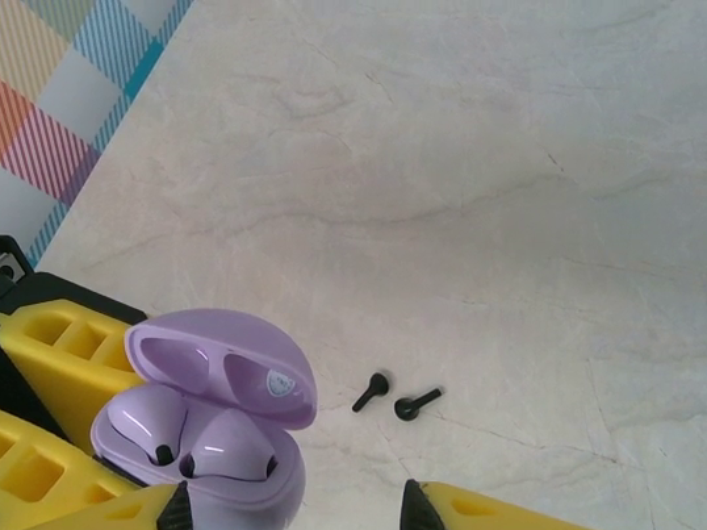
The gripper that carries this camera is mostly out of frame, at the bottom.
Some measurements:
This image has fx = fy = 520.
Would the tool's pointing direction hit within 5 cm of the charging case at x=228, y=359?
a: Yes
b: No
a
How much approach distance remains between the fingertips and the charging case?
2.7 cm
